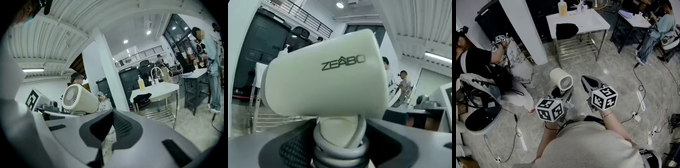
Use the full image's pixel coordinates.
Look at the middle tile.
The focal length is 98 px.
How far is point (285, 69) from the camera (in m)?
0.095
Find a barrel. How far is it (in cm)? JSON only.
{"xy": [326, 77], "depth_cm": 8.1}
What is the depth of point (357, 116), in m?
0.087
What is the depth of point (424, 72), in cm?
403.1
